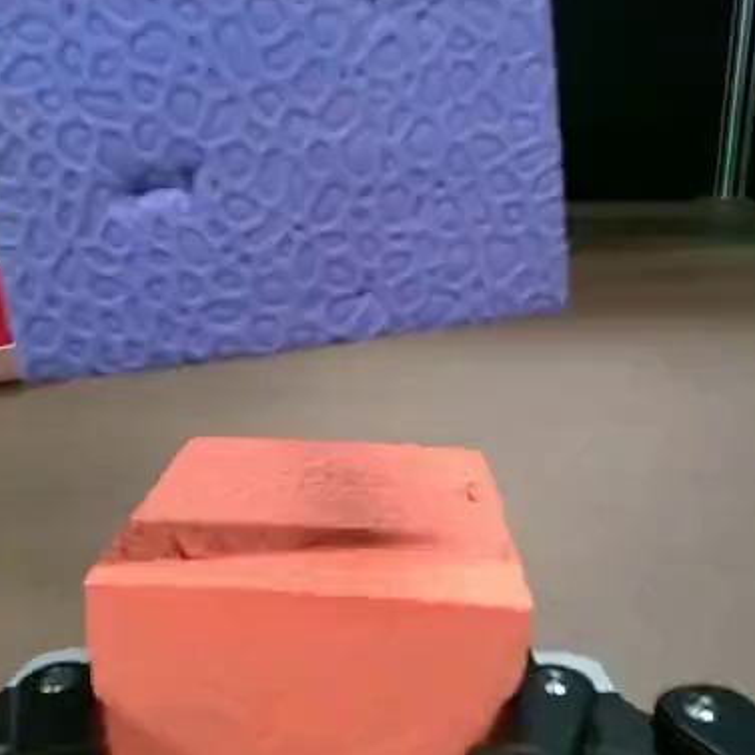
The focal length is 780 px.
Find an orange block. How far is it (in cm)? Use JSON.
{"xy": [313, 609], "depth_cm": 9.9}
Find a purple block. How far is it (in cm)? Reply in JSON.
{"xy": [259, 79], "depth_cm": 8.1}
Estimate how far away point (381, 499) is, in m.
0.125
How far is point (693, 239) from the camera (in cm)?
86.0
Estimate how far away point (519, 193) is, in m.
0.089
